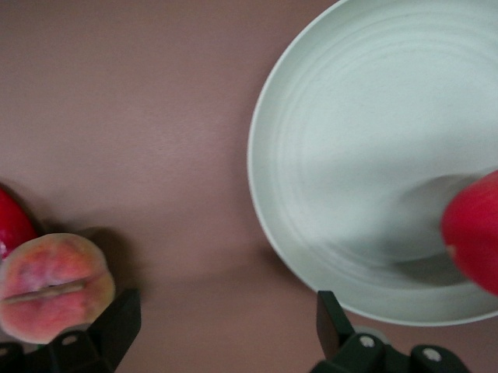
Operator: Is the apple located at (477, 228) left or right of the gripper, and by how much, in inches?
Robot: Probably 6 inches right.
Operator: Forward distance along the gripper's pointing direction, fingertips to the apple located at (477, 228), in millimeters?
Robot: About 9 millimeters, forward only.
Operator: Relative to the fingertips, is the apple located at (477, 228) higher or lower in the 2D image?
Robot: The apple located at (477, 228) is higher in the 2D image.
